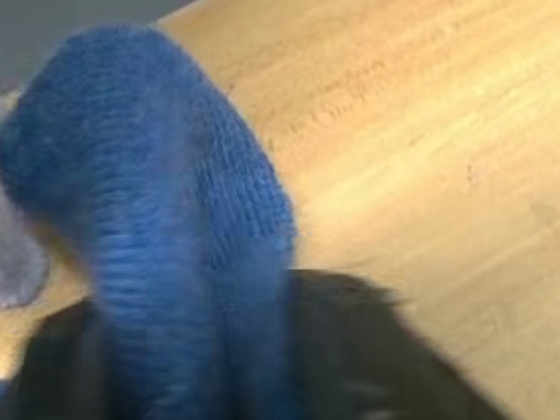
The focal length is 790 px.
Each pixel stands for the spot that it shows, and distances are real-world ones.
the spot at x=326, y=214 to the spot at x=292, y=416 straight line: 49 mm
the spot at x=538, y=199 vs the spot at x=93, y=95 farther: The spot at x=538, y=199
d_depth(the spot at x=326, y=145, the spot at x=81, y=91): 34 mm
